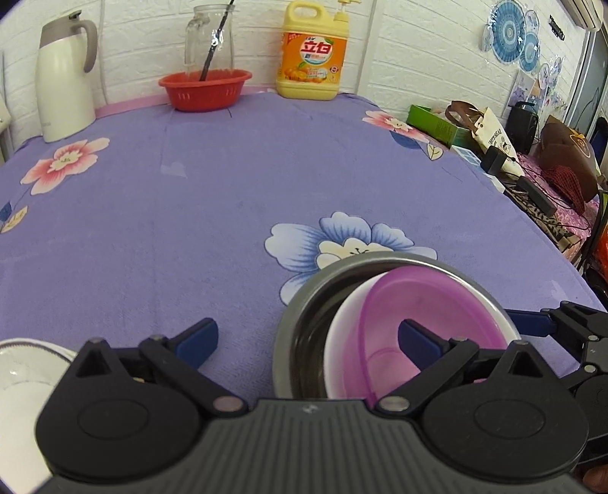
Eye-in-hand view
I need the actual distance from the spot at pixel (157, 292) to the spot at pixel (467, 79), not the on-screen one. -> 1119 mm
What's the range from the camera to the spot at pixel (323, 130)? -> 415 mm
Tell me which of the spot at pixel (329, 92) and the spot at pixel (135, 253) is more distant from the lens. -> the spot at pixel (329, 92)
What's the length of the vector from the spot at pixel (183, 104) to the spot at pixel (323, 130)? -> 256 mm
